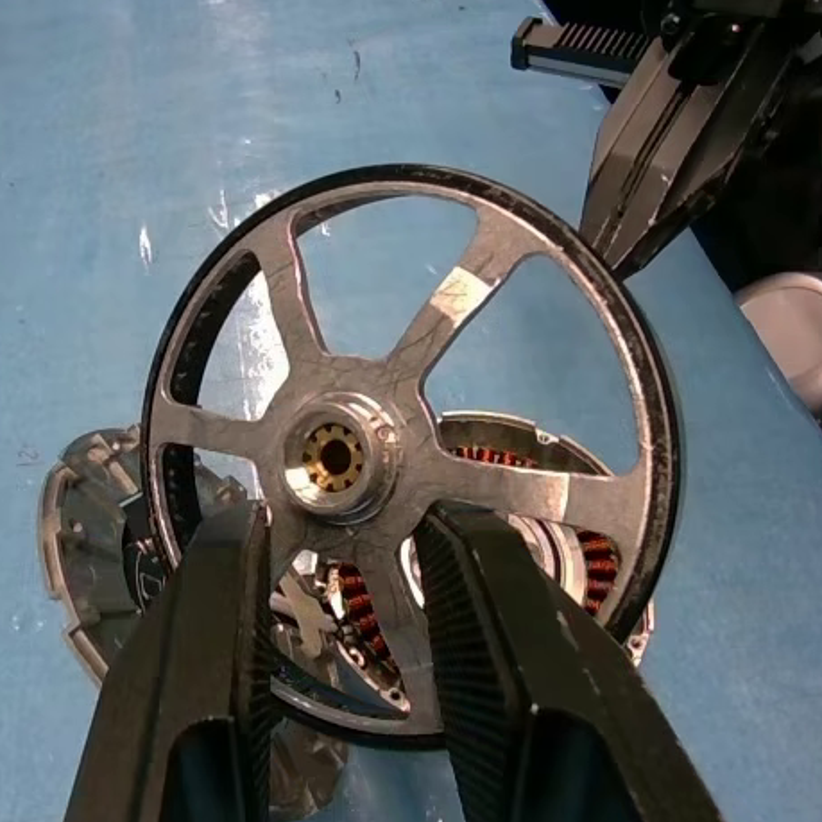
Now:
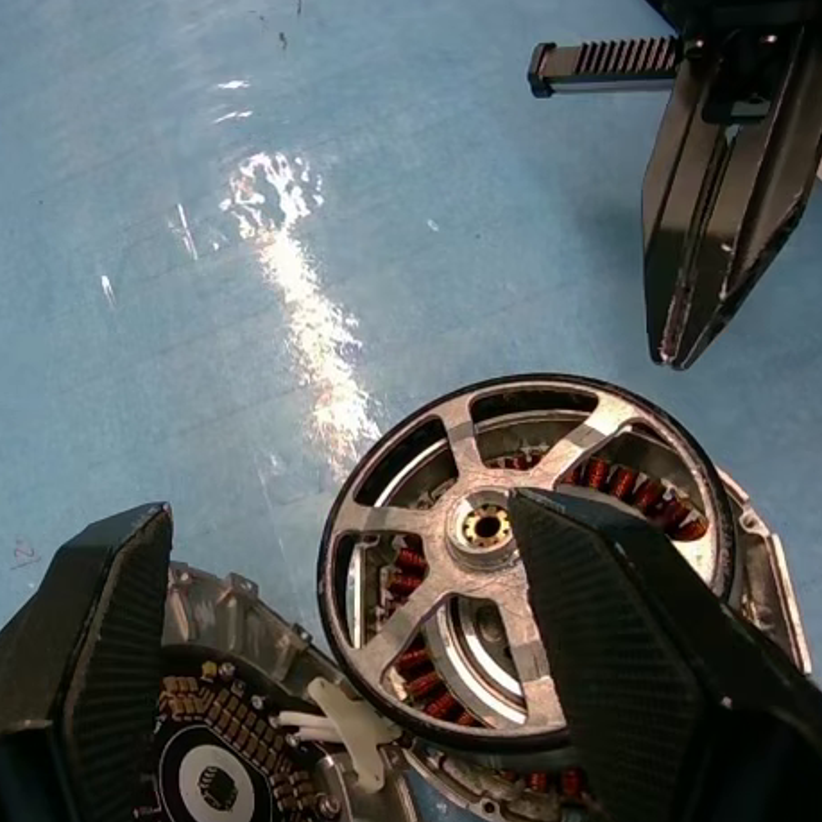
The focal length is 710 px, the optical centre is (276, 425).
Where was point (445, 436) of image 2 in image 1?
moved
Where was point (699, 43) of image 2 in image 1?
moved
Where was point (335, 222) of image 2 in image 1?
[351, 248]
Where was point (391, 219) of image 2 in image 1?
[397, 256]
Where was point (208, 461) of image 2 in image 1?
hidden
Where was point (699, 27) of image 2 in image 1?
moved
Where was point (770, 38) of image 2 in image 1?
moved
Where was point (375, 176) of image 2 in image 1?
[390, 220]
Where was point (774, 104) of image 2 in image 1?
moved
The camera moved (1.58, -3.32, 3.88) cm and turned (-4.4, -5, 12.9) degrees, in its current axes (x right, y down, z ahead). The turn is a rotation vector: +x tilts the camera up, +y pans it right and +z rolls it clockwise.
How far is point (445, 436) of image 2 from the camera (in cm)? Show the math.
Same point in image 1: it moved, so can't triangulate
Estimated depth ≈ 15.7 cm
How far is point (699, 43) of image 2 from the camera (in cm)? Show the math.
Same point in image 1: it moved, so can't triangulate
Estimated depth ≈ 15.6 cm
